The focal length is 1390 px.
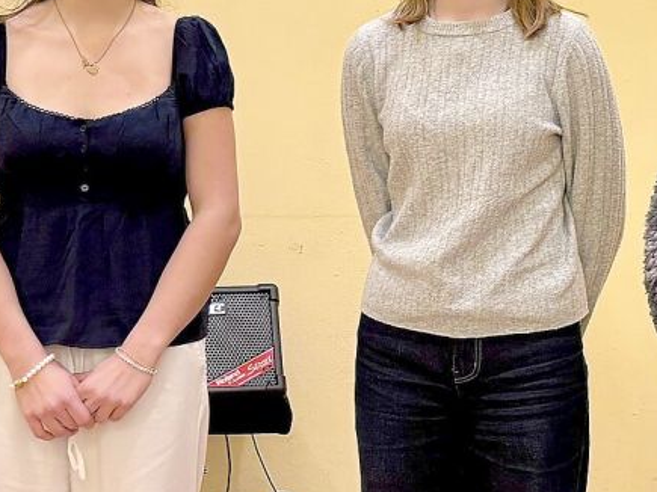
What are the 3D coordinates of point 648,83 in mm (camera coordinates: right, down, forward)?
(1002, -510, 4288)

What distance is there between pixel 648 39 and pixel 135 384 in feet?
9.27

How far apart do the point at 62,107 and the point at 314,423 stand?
247cm

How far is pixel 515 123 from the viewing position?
1.96 metres

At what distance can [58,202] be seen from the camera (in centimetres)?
193

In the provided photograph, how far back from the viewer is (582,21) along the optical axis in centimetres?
205

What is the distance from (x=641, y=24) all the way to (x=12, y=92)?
9.04ft

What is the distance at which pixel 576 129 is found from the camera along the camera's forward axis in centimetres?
199

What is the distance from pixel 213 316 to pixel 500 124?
2053mm

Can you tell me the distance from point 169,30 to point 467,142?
455mm

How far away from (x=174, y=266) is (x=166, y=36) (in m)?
0.33

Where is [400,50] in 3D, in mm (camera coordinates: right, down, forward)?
(107, -289, 2054)

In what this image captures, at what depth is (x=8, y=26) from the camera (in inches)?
78.6

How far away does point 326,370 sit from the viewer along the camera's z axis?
428cm

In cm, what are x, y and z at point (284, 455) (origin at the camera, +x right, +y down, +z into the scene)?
(-13, 63, 427)

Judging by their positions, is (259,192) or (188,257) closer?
(188,257)

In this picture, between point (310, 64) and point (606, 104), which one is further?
point (310, 64)

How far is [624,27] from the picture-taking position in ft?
14.0

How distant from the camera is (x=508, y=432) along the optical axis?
196cm

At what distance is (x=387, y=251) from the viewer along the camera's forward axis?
2.02 m
